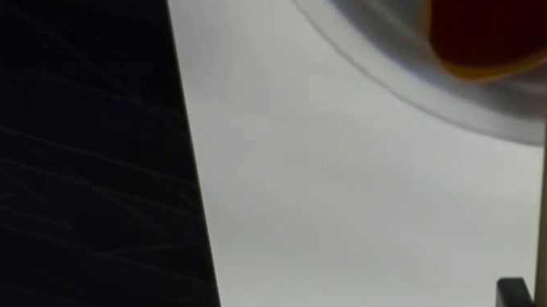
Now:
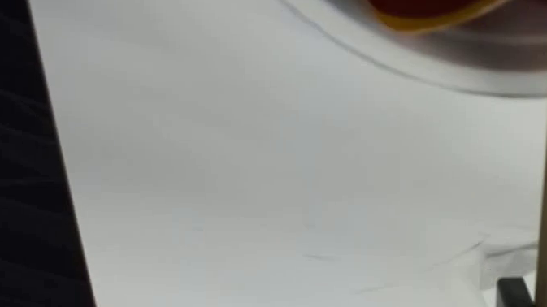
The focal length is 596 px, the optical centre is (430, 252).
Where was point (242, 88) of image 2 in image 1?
[366, 155]
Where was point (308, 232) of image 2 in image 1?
[428, 290]
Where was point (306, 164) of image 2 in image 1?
[426, 224]
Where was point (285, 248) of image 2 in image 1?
[407, 306]
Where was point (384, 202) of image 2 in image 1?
[503, 257]
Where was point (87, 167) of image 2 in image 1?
[228, 237]
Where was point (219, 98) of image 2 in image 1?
[346, 167]
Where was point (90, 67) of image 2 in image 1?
[233, 147]
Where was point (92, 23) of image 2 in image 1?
[235, 108]
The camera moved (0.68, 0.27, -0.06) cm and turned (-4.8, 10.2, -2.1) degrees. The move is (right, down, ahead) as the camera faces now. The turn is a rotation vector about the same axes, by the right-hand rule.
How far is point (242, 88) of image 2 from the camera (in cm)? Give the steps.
In image 1: (366, 155)
Lens distortion: small
Without the rotation = (366, 155) rotated by (4.8, -10.2, 2.1) degrees = (258, 94)
Parallax in x = 258 - 242 = 16 px
Pixels from centre = 258 - 430 = -172 px
Depth = (focal length * move right - pixels from centre * move ahead) / parallax = (596 * 0.68 - (-172) * (-0.06)) / 16 = (405.28 - 10.32) / 16 = 394.96 / 16 = 24.7 cm
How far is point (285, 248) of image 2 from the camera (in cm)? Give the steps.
In image 1: (407, 306)
Lens distortion: small
Without the rotation = (407, 306) rotated by (4.8, -10.2, 2.1) degrees = (298, 254)
Parallax in x = 298 - 285 = 13 px
Pixels from centre = 298 - 430 = -132 px
Depth = (focal length * move right - pixels from centre * move ahead) / parallax = (596 * 0.68 - (-132) * (-0.06)) / 13 = (405.28 - 7.92) / 13 = 397.36 / 13 = 30.6 cm
